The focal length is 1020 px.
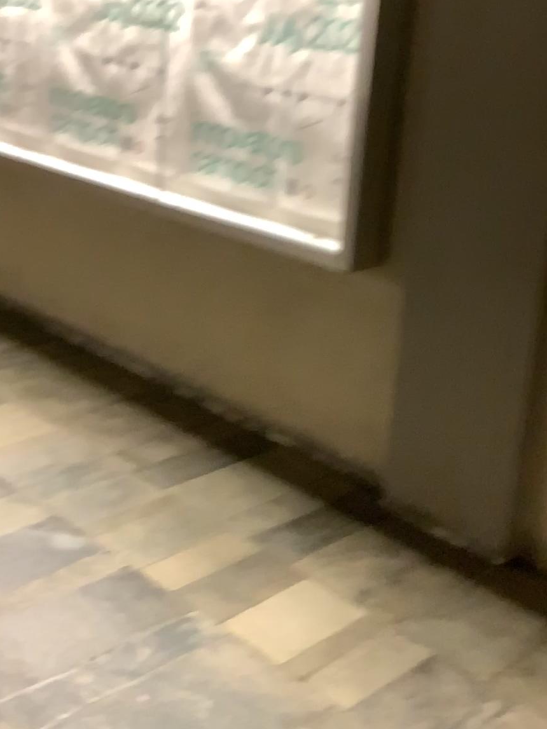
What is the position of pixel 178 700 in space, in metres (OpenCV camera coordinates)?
(-0.21, 0.75, 2.34)

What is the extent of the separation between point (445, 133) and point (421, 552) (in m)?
1.22

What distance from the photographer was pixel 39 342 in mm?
4514

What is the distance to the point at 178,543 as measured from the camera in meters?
3.00

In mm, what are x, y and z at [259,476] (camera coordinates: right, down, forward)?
(-47, 373, 3447)

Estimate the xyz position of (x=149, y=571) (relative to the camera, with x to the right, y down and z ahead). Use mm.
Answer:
(-339, 567, 2843)

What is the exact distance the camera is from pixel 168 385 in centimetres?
396

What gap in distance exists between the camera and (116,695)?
2.34m

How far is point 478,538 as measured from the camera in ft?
9.70

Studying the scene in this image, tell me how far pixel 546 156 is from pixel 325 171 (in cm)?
79

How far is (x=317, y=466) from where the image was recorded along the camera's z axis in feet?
11.3

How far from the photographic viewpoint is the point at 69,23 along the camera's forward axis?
3.94 metres

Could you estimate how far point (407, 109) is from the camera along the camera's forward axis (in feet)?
9.60

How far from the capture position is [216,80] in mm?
3432

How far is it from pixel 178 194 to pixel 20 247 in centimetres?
116
